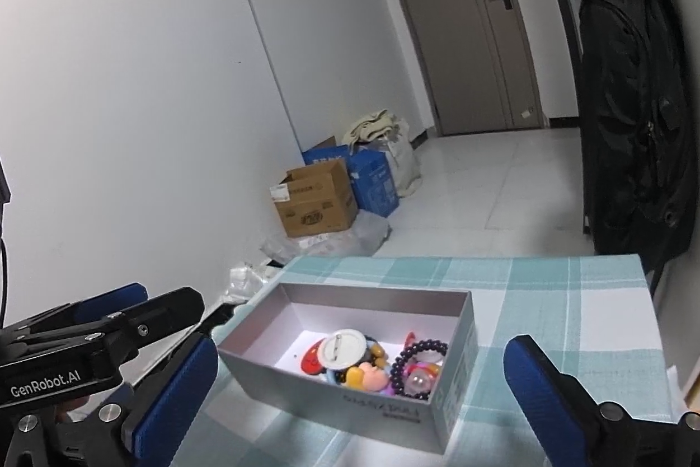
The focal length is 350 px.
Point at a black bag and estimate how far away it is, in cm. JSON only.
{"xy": [639, 154], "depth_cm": 31.8}
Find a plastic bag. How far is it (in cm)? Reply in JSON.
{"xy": [369, 230], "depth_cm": 128.1}
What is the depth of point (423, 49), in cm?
225.7
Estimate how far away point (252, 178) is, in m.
1.253
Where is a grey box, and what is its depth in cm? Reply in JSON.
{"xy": [263, 328], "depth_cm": 29.7}
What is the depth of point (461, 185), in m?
1.642
